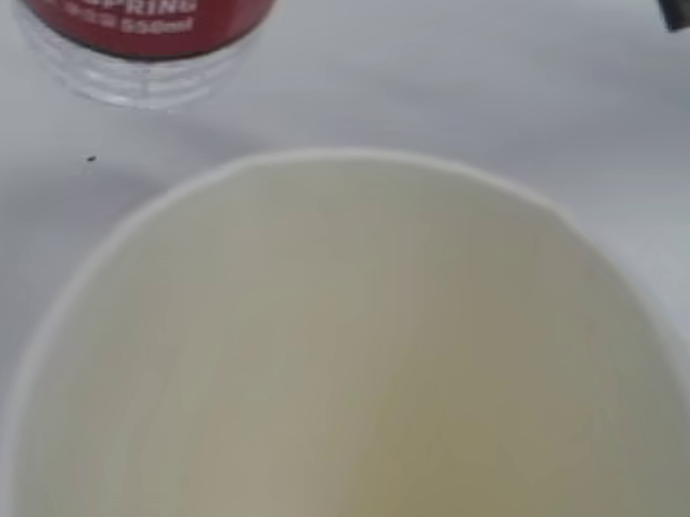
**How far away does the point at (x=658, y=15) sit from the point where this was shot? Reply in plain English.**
I'd say 44.2 cm.

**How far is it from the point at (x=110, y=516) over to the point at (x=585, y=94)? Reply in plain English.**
Estimated: 32.4 cm.

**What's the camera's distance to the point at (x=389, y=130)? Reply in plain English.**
Close to 35.3 cm.

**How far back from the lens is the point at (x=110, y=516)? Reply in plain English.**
10.3 cm from the camera.

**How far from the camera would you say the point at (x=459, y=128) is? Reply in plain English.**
About 35.8 cm.

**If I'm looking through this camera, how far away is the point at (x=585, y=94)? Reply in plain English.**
The point at (x=585, y=94) sits about 38.3 cm away.

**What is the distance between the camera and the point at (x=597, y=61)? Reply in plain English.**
About 40.5 cm.

